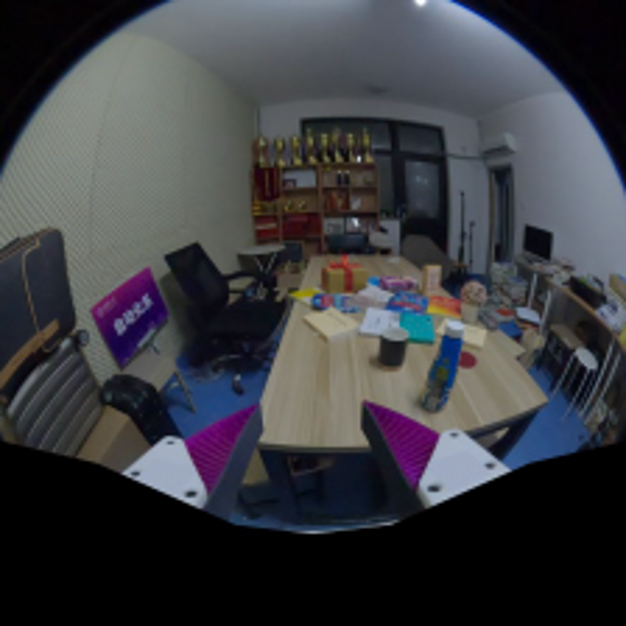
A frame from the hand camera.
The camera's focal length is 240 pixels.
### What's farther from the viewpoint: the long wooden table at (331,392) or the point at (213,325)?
the point at (213,325)

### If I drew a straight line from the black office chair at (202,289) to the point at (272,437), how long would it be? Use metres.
1.413 metres

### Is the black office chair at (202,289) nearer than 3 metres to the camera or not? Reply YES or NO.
YES

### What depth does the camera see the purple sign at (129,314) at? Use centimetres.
118.9 centimetres

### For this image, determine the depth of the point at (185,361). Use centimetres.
187.0 centimetres

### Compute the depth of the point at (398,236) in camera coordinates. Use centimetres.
347.8 centimetres

